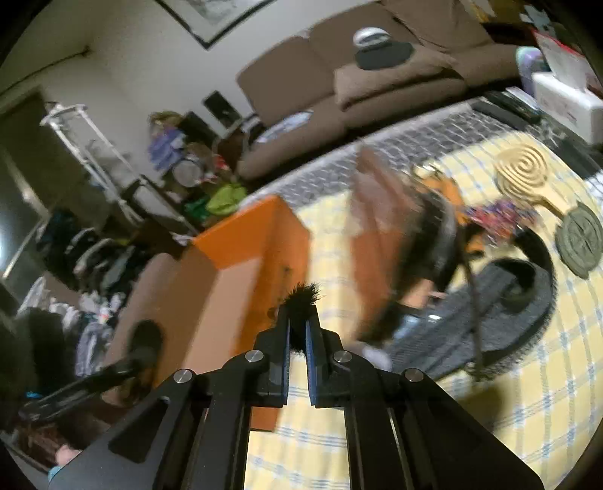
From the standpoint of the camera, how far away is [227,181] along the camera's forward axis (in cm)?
132.4

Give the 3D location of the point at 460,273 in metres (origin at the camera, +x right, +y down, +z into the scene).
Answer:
(0.170, 0.023, 0.195)

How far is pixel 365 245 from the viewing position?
194 millimetres

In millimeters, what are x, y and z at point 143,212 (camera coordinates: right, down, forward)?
(-1155, -291, 1470)

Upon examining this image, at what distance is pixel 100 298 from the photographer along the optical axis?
0.769m

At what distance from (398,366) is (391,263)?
81 mm

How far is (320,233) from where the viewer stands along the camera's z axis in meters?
0.370

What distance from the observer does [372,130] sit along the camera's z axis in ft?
2.841

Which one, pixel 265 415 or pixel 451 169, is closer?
pixel 265 415

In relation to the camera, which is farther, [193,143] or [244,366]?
[193,143]

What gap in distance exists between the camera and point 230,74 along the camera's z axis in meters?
1.350

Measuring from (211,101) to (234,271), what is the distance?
1.636m

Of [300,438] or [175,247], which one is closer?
[300,438]

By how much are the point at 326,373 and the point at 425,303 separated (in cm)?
11.8

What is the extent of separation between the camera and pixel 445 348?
0.130 m

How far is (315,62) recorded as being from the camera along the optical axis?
1115 millimetres

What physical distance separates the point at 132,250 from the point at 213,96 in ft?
4.211

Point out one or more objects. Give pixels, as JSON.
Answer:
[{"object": "yellow checked cloth", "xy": [546, 377]}, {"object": "dark grey knitted band", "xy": [501, 320]}, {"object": "round green patterned disc", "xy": [580, 245]}, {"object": "tan spiral-cut wooden paddle", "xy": [522, 173]}]
